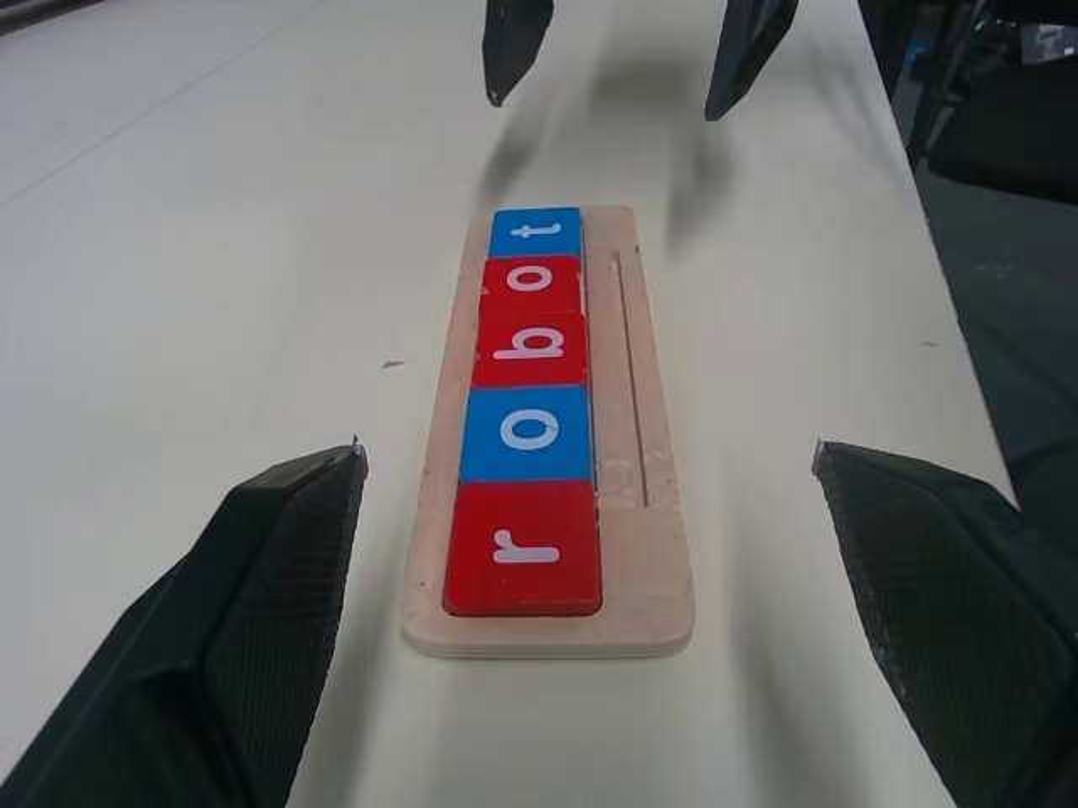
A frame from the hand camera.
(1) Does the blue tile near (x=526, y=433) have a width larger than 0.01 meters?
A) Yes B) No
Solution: A
